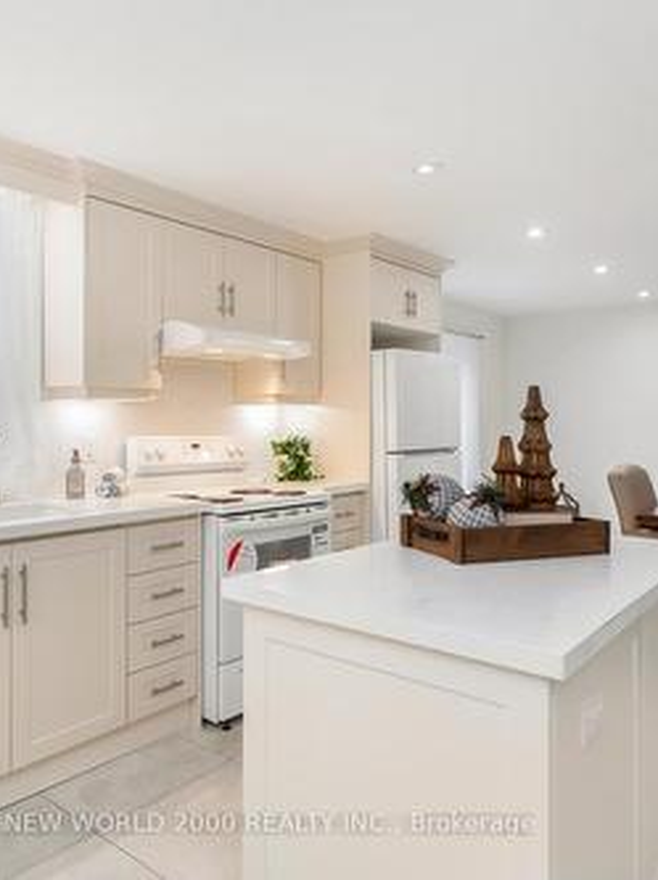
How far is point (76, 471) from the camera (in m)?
2.957
